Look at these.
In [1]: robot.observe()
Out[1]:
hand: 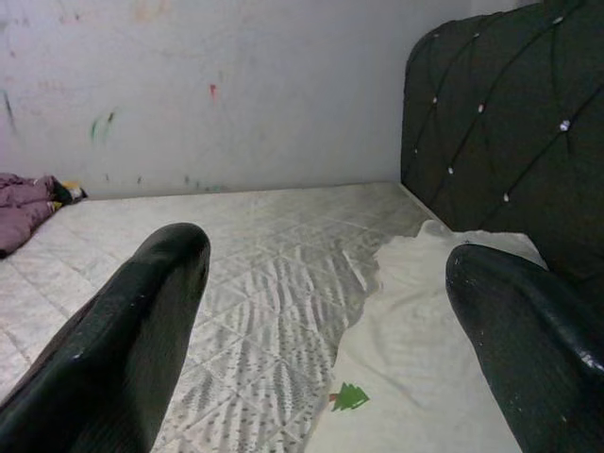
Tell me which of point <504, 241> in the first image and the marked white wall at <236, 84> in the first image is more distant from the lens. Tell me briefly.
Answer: the marked white wall at <236, 84> in the first image
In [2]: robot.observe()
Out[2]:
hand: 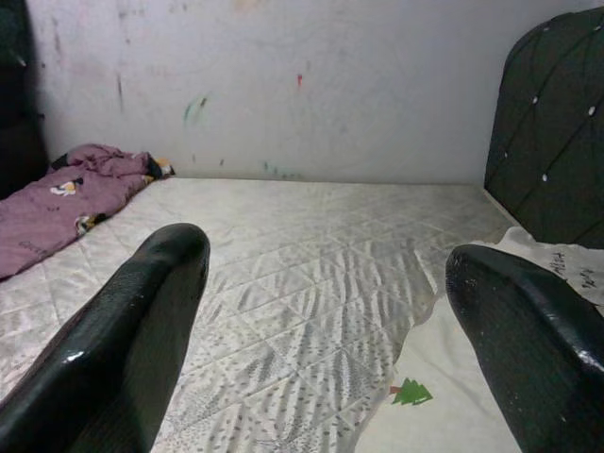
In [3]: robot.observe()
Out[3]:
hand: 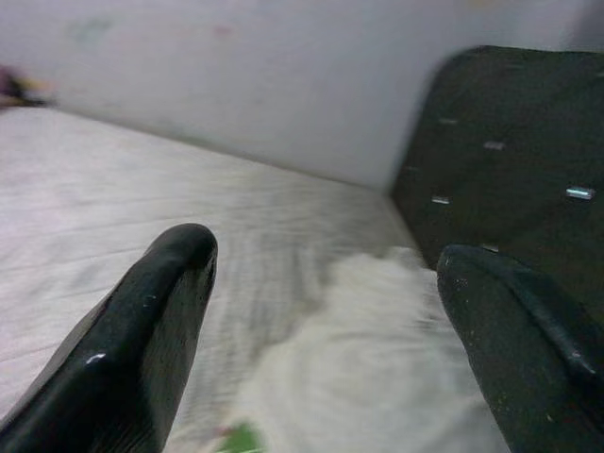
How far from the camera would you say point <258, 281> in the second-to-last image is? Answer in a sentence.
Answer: The depth is 86.2 cm.
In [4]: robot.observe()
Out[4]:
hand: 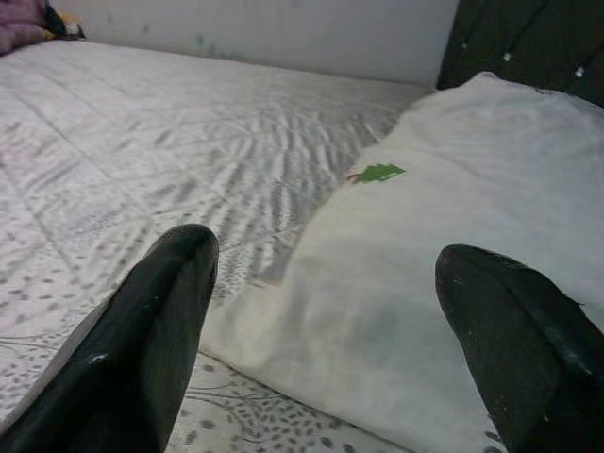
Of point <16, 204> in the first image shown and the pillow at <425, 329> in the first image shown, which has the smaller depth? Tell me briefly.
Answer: The pillow at <425, 329> in the first image shown.
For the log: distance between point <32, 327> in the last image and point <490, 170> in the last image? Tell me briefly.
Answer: ~37.7 cm
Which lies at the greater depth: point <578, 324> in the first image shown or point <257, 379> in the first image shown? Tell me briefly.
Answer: Looks like point <257, 379> in the first image shown.
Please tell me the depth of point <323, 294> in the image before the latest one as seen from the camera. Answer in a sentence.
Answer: It's 61.1 cm away.
